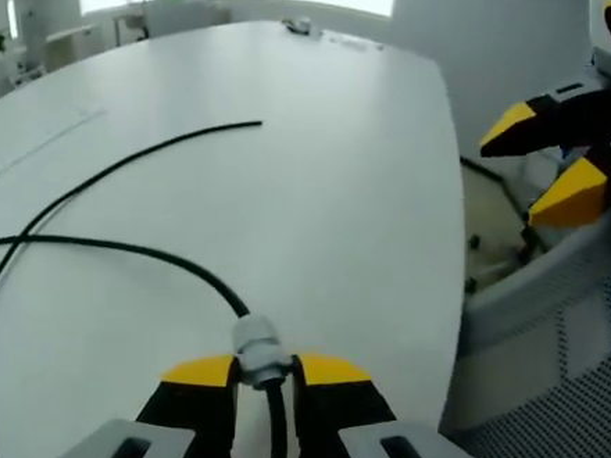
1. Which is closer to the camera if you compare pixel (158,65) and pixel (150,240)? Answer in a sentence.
Looking at pixel (158,65) and pixel (150,240), what sits nearer the lens is pixel (150,240).
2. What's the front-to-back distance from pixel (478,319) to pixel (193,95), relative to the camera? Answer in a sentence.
Along the depth axis, pixel (193,95) lies beyond pixel (478,319) by 0.25 metres.
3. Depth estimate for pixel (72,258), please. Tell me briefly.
The z-distance from the camera to pixel (72,258) is 0.19 metres.
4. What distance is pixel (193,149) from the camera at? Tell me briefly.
Pixel (193,149) lies at roughly 0.33 metres from the camera.
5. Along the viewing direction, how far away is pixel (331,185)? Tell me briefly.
Along the camera's viewing axis, pixel (331,185) is 0.32 metres out.
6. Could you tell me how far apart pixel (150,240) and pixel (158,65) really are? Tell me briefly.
Between pixel (150,240) and pixel (158,65), the distance is 0.63 metres.
